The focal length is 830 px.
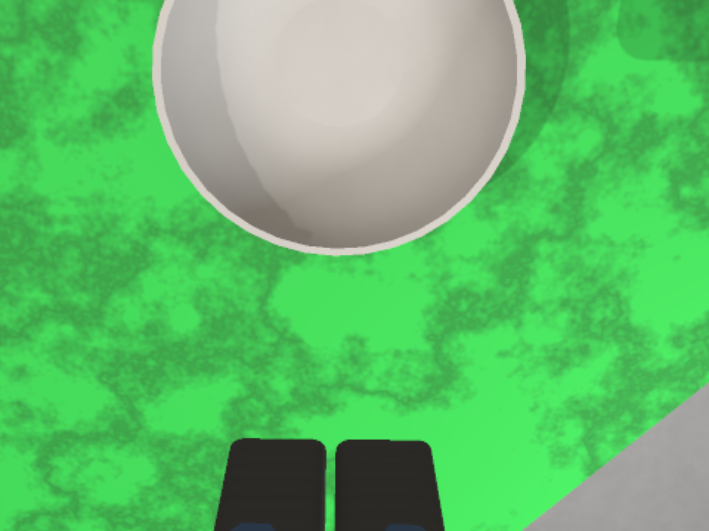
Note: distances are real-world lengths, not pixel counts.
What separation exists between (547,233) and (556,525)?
137.0 centimetres

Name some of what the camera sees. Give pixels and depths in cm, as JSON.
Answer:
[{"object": "bowl", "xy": [338, 112], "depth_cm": 34.2}]

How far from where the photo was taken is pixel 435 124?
33.7cm

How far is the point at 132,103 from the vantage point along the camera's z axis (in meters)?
0.34

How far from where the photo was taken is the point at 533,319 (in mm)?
387

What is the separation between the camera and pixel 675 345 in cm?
39.5

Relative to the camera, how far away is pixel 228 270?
374mm

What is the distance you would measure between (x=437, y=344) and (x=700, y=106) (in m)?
0.15

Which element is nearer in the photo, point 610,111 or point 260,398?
point 610,111

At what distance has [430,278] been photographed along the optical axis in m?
0.38

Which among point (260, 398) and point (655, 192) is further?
point (260, 398)

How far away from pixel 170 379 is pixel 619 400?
0.716ft

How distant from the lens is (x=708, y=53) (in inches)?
13.38

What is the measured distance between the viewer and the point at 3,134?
1.137ft

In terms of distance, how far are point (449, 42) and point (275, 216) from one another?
9.7 centimetres

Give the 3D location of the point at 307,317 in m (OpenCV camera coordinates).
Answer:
(-0.022, 0.024, 0.384)

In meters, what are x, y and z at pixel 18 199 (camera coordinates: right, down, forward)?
(-0.146, -0.028, 0.358)
